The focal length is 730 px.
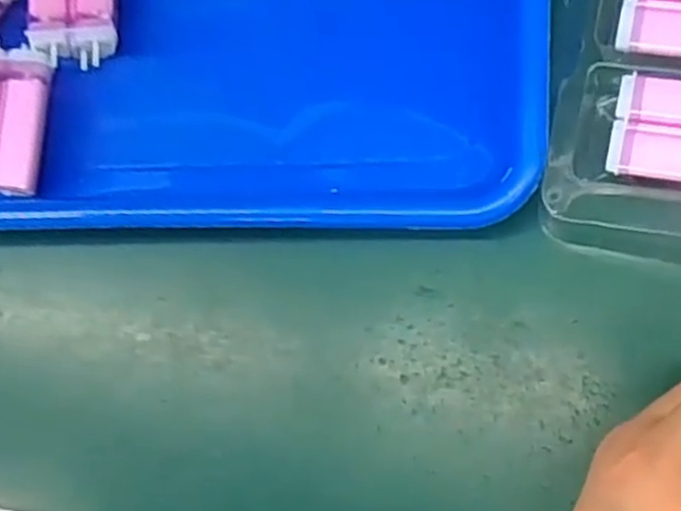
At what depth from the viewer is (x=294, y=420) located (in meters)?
0.330

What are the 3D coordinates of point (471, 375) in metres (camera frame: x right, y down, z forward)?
(0.055, 0.051, 0.303)

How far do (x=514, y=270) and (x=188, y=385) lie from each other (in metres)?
0.159

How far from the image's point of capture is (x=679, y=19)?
0.282 meters

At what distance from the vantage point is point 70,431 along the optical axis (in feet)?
1.184

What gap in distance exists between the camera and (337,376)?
1.072 ft

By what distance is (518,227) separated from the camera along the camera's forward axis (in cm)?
31.1

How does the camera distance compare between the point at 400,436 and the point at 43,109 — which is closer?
the point at 400,436

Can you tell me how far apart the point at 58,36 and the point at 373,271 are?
0.596 ft

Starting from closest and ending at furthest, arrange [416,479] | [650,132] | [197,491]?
[650,132]
[416,479]
[197,491]

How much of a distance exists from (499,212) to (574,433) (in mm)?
95

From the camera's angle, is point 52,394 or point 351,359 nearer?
point 351,359

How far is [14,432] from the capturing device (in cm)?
37.0

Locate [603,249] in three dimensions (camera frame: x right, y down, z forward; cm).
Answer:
(10.9, -0.3, 29.4)

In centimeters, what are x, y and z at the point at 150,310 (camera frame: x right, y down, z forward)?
(-8.5, 2.8, 36.7)

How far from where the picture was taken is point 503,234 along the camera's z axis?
31.1 centimetres

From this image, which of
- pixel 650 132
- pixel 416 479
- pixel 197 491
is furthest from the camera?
pixel 197 491

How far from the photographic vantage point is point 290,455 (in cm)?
32.7

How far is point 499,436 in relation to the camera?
0.958 ft

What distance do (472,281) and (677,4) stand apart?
0.443 feet

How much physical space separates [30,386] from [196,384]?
8.1 cm

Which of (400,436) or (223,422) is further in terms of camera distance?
(223,422)

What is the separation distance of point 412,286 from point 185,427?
12.2 cm
